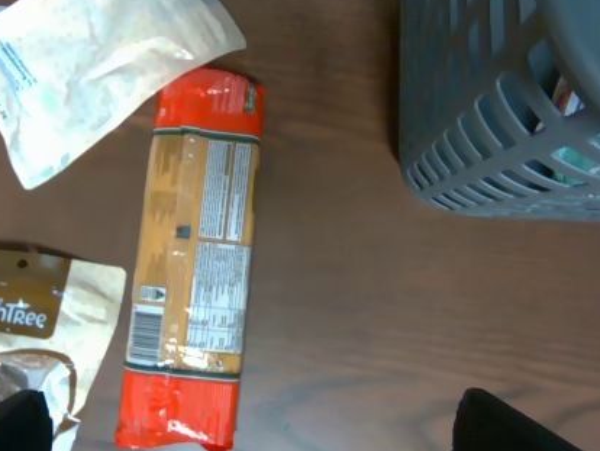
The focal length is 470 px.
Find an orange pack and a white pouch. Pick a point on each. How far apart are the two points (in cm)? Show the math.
Orange pack: pixel (184, 350), depth ≈ 34.5 cm
White pouch: pixel (68, 55), depth ≈ 35.7 cm
Difference across the image ≈ 23.9 cm
Depth difference = 35.7 − 34.5 = 1.2 cm
Distance = √(difference across the image² + depth difference²) = √(23.9² + 1.2²) = 23.9 cm
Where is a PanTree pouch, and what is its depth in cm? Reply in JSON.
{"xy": [18, 308], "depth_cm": 34.6}
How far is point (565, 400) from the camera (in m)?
0.364
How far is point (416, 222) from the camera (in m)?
0.379
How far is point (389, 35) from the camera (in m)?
0.392
